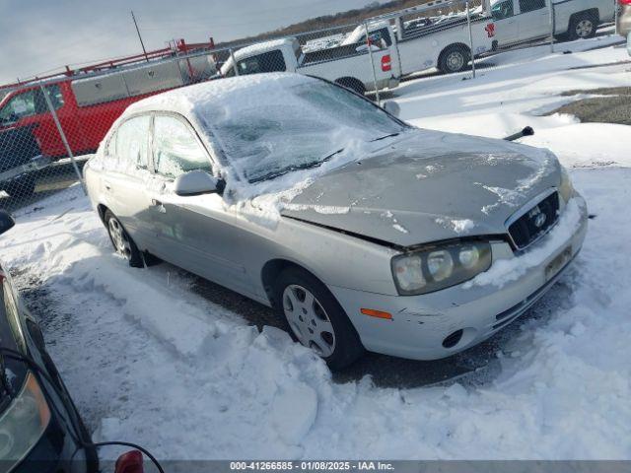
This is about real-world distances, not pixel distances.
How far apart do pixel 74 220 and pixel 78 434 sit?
19.5 ft

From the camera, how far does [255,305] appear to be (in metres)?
3.83

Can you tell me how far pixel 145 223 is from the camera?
13.9 ft

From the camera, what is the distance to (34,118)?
11.4 m

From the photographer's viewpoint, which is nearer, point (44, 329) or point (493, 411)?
point (493, 411)

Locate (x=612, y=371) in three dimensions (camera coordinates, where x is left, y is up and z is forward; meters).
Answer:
(-1.41, -0.64, 2.34)

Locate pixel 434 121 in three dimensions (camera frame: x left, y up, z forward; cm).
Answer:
(-202, 195, 841)

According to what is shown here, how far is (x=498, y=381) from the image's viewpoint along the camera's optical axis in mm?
2531

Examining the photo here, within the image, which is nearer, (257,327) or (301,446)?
(301,446)

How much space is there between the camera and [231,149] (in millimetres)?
3365

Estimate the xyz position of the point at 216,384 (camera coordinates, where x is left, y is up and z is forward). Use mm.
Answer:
(583, -874, 2910)

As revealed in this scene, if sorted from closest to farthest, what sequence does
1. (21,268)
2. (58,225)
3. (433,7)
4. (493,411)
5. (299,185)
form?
(493,411) < (299,185) < (21,268) < (58,225) < (433,7)

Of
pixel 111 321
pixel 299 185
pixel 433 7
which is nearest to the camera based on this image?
pixel 299 185

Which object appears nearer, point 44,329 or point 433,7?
point 44,329

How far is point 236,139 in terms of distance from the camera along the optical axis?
343 cm

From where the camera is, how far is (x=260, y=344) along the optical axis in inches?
125

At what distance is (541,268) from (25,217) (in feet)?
28.4

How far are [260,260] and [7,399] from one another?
1.56 meters

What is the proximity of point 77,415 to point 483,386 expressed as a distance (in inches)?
76.8

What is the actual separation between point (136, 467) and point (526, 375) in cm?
187

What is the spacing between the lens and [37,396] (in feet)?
6.09

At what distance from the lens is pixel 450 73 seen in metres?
14.1

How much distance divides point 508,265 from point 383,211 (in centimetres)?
67
